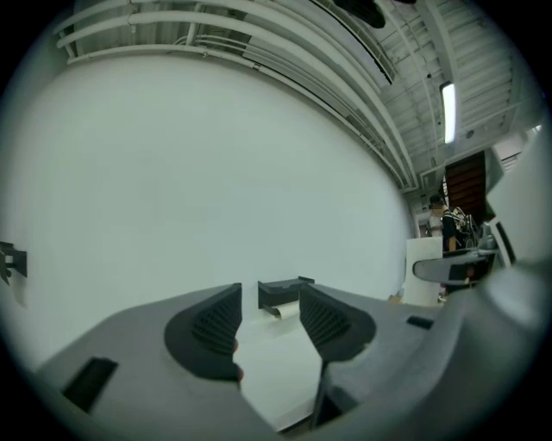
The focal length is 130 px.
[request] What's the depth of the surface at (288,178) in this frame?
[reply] 55.8 centimetres
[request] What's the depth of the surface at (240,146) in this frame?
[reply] 47.3 centimetres
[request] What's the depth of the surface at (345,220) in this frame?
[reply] 71.6 centimetres
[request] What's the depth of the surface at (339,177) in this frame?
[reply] 80.0 centimetres
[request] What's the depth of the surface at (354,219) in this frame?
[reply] 77.8 centimetres
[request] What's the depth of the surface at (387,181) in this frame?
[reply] 172.6 centimetres
